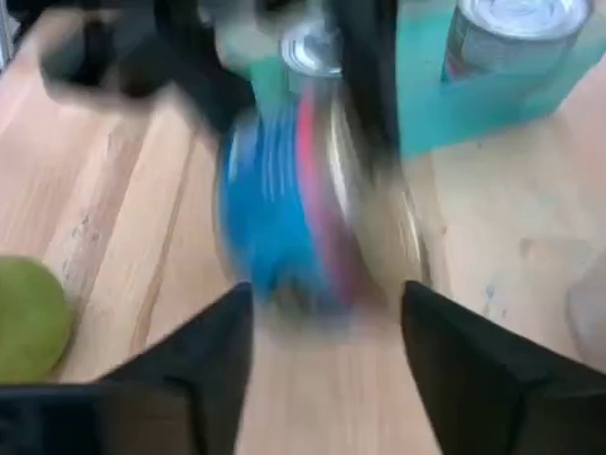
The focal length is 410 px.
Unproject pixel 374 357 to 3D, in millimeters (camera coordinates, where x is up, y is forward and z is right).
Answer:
(-72, 230, 40)

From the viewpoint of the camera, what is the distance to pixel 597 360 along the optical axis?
221 millimetres

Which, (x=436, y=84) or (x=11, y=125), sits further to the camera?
(x=11, y=125)

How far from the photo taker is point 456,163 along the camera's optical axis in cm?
29.7

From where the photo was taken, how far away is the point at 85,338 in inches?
9.71

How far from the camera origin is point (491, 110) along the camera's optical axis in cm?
29.8

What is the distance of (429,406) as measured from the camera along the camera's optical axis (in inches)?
3.47

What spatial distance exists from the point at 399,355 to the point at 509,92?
0.197 meters

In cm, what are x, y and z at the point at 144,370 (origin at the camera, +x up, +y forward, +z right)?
(-2.1, 6.0, -2.4)

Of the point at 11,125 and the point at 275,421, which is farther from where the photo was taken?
the point at 11,125

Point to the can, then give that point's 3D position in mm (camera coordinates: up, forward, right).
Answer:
[297, 228], at (0, 125, -2)

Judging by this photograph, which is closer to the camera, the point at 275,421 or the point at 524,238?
the point at 275,421

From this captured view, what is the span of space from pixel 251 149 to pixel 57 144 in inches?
11.18

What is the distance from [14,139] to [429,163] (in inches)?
13.67

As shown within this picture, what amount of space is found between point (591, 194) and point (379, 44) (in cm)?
22.7

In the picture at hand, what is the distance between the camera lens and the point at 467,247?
0.858 ft

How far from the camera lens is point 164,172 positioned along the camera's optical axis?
312 millimetres

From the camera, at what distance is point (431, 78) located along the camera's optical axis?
0.261 metres
